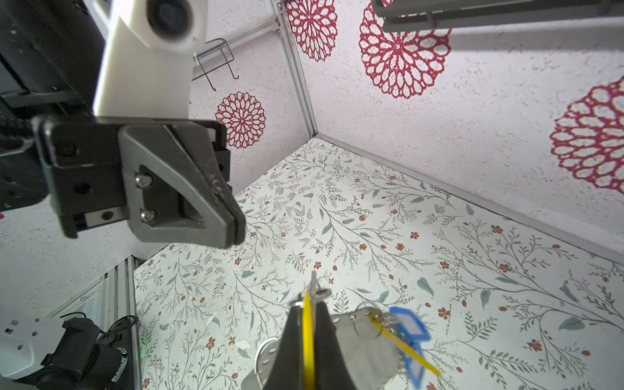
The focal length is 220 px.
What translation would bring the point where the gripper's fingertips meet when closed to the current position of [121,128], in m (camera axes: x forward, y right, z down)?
(0.016, -0.095, -0.079)

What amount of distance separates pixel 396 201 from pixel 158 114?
0.502 metres

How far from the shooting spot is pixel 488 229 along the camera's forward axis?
1.385 feet

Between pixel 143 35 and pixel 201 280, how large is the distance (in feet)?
1.772

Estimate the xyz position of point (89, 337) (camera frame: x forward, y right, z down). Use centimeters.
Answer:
(37.9, -38.4, 24.2)

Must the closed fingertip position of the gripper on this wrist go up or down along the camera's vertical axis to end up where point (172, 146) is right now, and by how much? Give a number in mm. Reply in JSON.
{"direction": "up", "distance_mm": 72}

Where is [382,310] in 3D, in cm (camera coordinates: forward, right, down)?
(38.0, 12.6, 19.7)

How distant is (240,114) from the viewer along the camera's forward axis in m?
0.705

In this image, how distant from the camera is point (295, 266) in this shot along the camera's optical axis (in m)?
0.486

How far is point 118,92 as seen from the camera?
4.50 inches

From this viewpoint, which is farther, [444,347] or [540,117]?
[540,117]

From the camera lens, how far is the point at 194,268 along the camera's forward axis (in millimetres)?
561

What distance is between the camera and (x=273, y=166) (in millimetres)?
866

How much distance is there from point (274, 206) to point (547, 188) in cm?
58.9

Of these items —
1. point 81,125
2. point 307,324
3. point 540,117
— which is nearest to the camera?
point 307,324

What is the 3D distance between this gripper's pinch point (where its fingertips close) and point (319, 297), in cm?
2.7

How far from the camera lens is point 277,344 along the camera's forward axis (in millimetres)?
198

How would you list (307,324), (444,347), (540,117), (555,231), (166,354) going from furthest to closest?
1. (166,354)
2. (555,231)
3. (540,117)
4. (444,347)
5. (307,324)

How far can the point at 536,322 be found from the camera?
1.032 ft

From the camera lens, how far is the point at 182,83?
0.436 feet

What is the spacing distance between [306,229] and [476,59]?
17.88 inches

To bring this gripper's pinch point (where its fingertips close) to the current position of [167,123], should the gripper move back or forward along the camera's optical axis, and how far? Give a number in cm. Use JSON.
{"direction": "forward", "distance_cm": 3.3}

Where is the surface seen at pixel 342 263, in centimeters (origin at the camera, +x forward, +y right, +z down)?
(45.9, 6.8, 14.5)

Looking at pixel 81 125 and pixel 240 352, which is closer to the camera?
pixel 81 125

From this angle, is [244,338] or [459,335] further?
[244,338]

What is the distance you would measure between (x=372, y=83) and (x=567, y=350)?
1.824 feet

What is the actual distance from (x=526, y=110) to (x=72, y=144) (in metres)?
0.542
